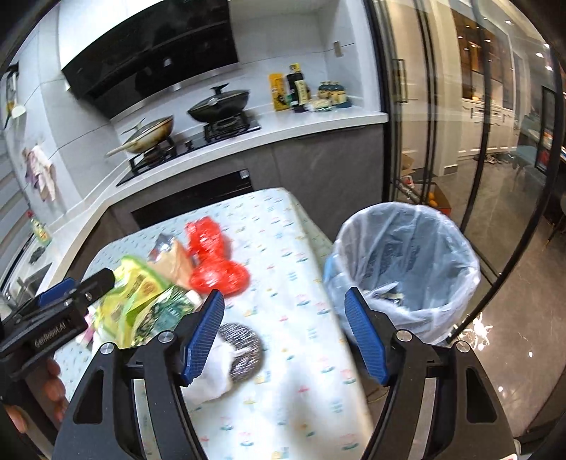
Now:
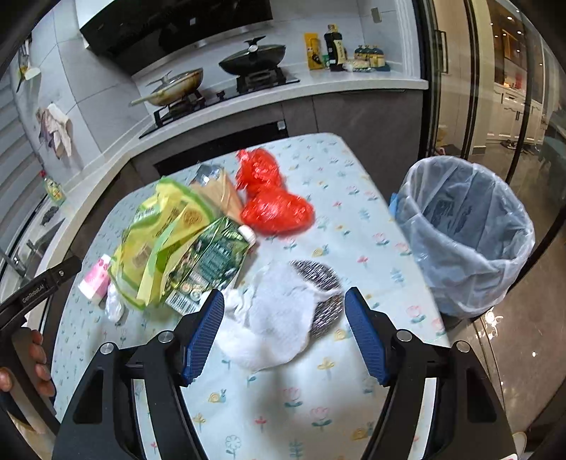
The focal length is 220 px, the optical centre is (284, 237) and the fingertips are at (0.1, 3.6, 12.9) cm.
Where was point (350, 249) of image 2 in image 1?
[274, 310]
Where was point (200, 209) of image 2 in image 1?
[155, 281]
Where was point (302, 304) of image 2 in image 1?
[222, 357]
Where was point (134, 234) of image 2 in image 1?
[109, 299]
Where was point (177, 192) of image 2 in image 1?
[137, 268]
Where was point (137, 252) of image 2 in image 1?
[113, 310]
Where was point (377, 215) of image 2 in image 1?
[303, 276]
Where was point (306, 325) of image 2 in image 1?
[225, 373]
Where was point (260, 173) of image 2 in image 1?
[204, 244]
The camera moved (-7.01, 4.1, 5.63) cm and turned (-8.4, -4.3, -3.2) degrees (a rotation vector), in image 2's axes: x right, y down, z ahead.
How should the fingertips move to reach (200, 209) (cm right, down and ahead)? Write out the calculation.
Same point in image 1: (155, 281)
Lens distortion: too large to triangulate
Estimated depth ≈ 22.4 cm
Right of the camera ≈ -9.1 cm
Down from the camera ≈ -3.1 cm
Offset = (right, down, depth) - fingertips = (-9.1, -3.1, 22.4) - (0.1, 3.6, 12.9) = (-9.2, -6.7, 9.5) cm
Between the fingers? no
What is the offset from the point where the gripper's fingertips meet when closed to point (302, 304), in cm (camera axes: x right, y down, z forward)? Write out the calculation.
Same point in image 1: (222, 357)
Lens distortion: too large to triangulate
Estimated depth ≈ 16.5 cm
Right of the camera = (x - centre x) · depth / focal length = (302 - 284) · 16.5 / 220 = 1.4 cm
Down from the camera = (y - centre y) · depth / focal length = (304 - 237) · 16.5 / 220 = 5.0 cm
Offset = (right, down, depth) - fingertips = (1.4, 5.0, 16.5) - (0.1, 3.6, 12.9) = (1.3, 1.4, 3.6) cm
Between the fingers? no
